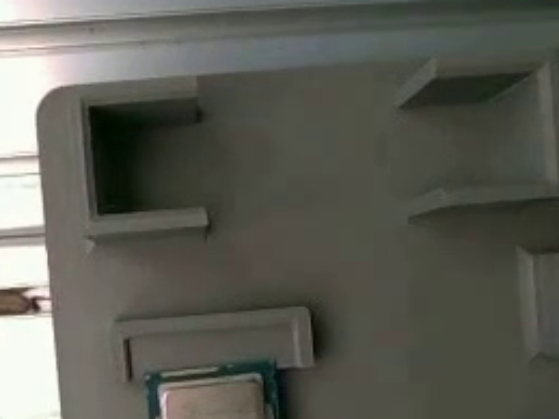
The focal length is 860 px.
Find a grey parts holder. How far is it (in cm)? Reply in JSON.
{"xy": [491, 115], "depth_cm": 25.4}
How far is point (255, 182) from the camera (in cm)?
25.6
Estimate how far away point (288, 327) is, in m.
0.248
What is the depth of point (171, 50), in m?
0.263
